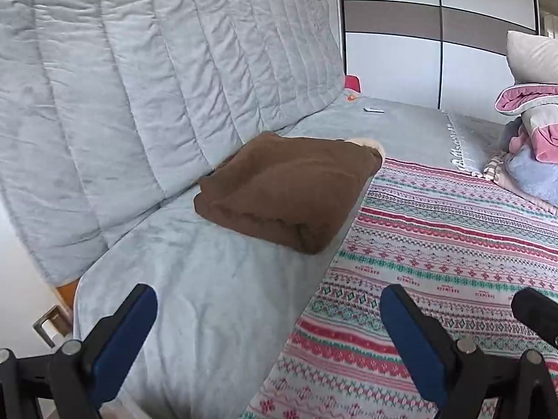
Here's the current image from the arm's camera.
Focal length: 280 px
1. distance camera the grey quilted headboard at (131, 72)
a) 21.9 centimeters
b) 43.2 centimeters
b
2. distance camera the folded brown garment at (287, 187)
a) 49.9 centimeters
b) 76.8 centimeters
a
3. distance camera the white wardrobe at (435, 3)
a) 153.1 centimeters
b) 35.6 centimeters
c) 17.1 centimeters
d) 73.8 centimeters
a
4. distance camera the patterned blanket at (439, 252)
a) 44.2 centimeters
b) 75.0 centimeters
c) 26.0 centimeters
a
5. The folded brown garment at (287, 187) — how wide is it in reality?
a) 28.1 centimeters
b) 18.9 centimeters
a
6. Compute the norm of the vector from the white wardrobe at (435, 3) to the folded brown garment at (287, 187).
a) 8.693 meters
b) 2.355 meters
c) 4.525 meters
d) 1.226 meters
b
